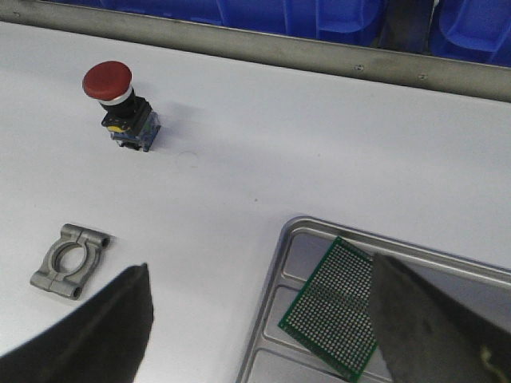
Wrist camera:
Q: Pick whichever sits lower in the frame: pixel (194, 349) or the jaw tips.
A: Pixel (194, 349)
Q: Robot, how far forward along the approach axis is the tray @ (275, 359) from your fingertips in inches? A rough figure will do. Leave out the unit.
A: 4
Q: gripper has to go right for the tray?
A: Yes
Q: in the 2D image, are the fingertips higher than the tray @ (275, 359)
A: Yes
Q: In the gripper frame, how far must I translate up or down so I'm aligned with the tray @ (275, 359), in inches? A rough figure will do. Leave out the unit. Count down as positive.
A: 5
